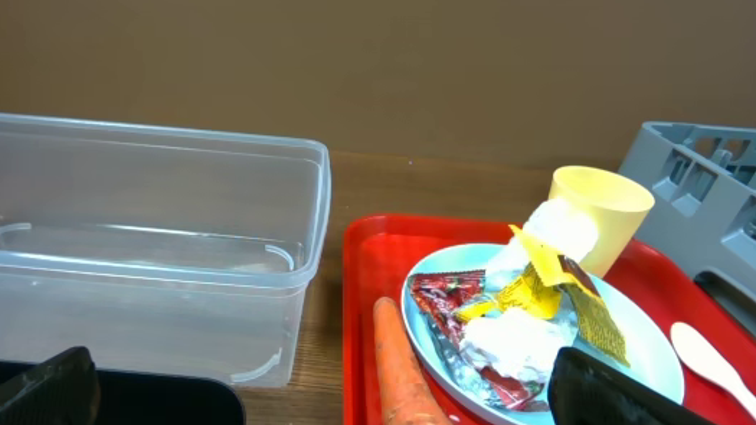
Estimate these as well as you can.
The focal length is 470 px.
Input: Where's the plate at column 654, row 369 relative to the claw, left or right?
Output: Right.
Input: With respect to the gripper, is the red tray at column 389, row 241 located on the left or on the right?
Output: Right.
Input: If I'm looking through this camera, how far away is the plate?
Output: About 30.5 centimetres.
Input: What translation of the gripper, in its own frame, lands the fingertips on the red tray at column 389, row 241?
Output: Right by 5.8 centimetres, down by 15.1 centimetres and forward by 31.0 centimetres.
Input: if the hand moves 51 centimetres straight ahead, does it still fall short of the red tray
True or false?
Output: False.
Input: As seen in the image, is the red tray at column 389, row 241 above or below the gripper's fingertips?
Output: Above.
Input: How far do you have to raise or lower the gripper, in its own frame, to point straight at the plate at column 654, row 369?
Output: Down by 15.9 centimetres.
